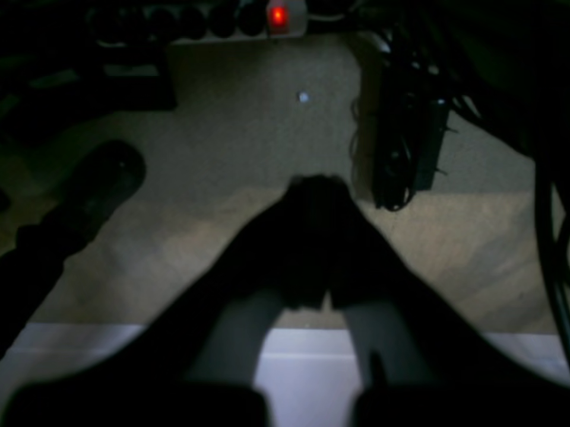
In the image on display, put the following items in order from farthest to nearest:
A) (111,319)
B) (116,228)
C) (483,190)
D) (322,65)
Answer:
(111,319)
(116,228)
(483,190)
(322,65)

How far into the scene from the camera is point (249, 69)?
0.565m

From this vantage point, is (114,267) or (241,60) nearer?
(241,60)

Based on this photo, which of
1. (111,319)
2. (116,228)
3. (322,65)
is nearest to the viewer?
(322,65)

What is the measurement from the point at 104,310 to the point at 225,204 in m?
0.643

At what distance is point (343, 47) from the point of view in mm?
525

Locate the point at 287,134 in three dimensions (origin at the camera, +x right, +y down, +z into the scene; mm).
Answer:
(5, -152, 623)

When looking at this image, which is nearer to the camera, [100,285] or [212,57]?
[212,57]

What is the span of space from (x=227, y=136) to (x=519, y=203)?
0.653 m

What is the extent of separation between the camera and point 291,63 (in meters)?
0.549

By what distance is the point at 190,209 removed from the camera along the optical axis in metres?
0.766

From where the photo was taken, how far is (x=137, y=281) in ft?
3.159

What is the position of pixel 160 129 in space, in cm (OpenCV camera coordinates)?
(-24.2, -16.4, 65.3)

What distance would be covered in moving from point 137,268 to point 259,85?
632 mm

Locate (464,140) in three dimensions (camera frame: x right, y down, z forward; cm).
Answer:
(35.6, -14.5, 61.5)

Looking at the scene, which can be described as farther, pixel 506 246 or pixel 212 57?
pixel 506 246

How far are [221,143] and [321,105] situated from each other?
21.3 centimetres

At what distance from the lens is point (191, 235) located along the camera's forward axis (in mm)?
819

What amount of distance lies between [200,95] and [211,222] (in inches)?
11.71

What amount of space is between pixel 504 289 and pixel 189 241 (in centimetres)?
85.6

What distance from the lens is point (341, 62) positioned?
1.765ft

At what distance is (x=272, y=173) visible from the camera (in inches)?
26.75

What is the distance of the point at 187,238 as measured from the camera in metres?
0.826
